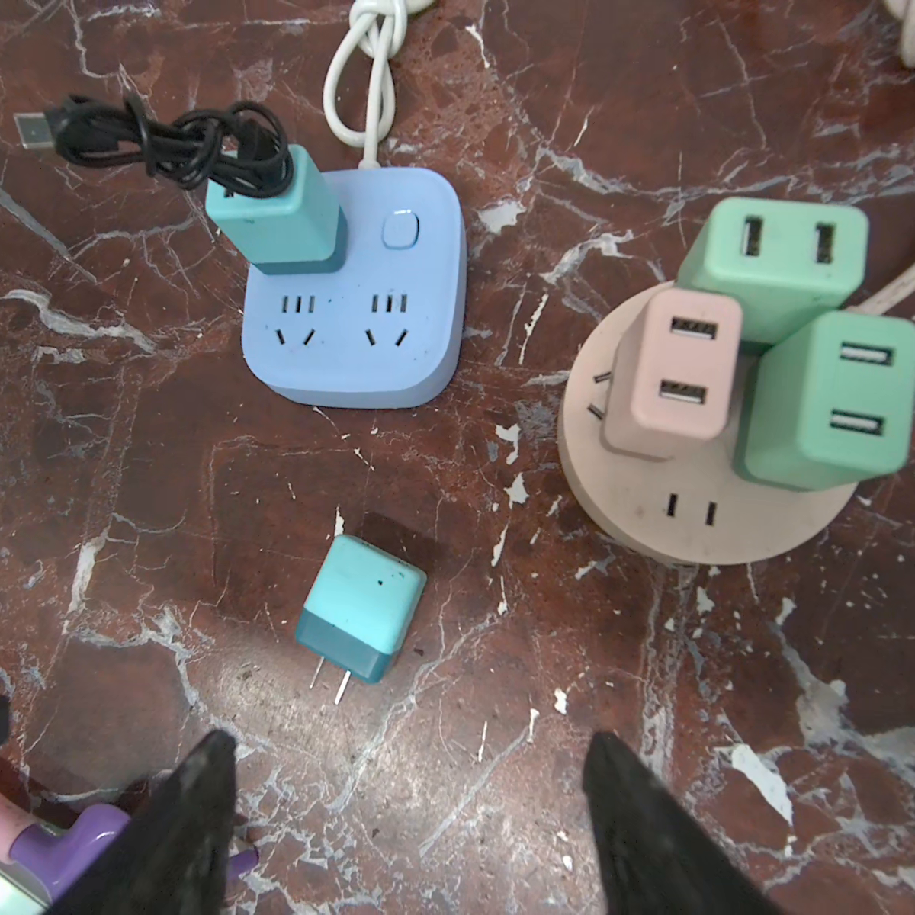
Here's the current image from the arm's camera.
Q1. Moving at the same steady speed straight from the camera, which could the gripper reach first, the teal plug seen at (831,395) or the blue power strip?
(A) the blue power strip
(B) the teal plug
A1. (B) the teal plug

Q2. To move the teal plug toward the middle of the image, do I slide it left or right?
(A) left
(B) right
A2. (A) left

Q3. Loading items starting from the right side of the image, is the blue power strip loaded after or before the teal plug?
(A) after
(B) before
A3. (A) after

Q4. If a radar at the camera scanned the scene, which of the teal plug or the blue power strip would give the longer echo delay?
(A) the teal plug
(B) the blue power strip
A4. (B) the blue power strip

